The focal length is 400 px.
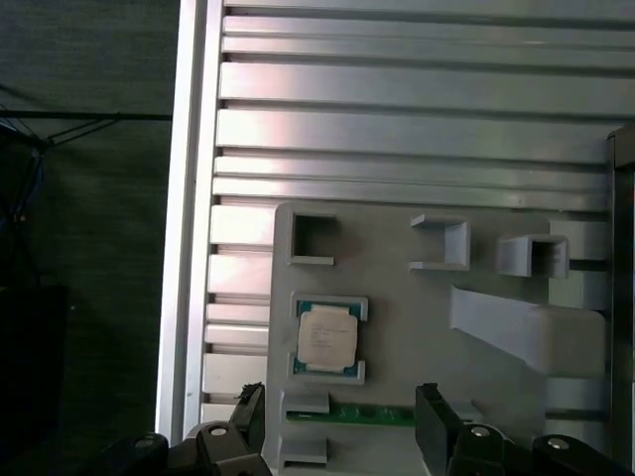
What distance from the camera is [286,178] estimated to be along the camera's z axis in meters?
0.32

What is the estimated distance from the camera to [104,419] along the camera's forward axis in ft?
3.75

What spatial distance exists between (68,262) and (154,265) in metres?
0.26

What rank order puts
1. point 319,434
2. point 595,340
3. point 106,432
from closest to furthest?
point 595,340
point 319,434
point 106,432

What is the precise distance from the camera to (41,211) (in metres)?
1.18

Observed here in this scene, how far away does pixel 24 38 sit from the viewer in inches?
48.37

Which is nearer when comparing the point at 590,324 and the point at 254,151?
the point at 590,324

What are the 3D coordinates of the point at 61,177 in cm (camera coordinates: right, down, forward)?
(-77.6, -19.8, 118.9)

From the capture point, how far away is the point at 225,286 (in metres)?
0.32

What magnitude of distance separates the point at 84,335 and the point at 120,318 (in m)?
0.12

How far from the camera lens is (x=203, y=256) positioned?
0.32 meters

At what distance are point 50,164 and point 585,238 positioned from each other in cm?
137.2

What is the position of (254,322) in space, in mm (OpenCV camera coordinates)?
(-49, 65, 316)

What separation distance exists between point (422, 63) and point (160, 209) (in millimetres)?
1020

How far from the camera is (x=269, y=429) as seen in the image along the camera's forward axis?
30.4 cm

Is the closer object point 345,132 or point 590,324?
point 590,324

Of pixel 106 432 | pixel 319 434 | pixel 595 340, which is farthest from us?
pixel 106 432

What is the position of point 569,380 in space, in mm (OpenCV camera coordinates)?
(201, 110, 309)

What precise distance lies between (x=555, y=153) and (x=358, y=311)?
20.6 cm

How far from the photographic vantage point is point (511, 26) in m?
0.32

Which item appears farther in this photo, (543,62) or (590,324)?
(543,62)

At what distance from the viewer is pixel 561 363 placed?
0.549 ft

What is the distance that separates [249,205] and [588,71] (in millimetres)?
300
